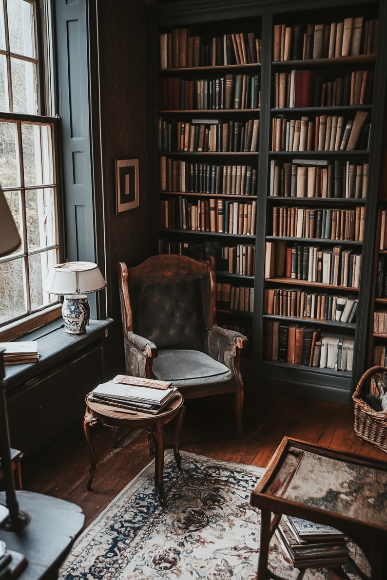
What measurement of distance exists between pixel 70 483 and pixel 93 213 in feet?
5.28

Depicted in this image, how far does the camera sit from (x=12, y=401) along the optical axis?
264 centimetres

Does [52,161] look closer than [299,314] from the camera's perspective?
Yes

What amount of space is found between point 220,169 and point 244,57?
806mm

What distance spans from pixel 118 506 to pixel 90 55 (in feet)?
8.45

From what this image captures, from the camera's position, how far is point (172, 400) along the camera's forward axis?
2.73 m

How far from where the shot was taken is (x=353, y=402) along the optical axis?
12.3 feet

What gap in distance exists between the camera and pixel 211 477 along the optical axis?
2898 mm

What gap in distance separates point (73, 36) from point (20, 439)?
2.36 m

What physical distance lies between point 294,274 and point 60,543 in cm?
283

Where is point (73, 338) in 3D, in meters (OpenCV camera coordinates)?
(-0.71, 0.29, 3.05)

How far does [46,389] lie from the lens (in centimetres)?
289

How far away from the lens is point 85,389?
3256 mm

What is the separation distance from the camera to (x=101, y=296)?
3.46 m

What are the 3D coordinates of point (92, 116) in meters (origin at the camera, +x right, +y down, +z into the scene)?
(-0.63, -1.08, 3.18)

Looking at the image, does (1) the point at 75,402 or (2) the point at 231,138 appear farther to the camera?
(2) the point at 231,138

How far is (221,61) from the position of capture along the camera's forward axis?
3721mm

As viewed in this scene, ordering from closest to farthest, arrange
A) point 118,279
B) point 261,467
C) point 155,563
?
point 155,563
point 261,467
point 118,279

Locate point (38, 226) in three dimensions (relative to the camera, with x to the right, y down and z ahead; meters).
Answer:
(-0.96, -0.39, 3.19)

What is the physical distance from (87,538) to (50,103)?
2.47 metres

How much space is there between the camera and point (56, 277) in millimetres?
2932

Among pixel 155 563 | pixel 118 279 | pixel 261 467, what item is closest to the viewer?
pixel 155 563
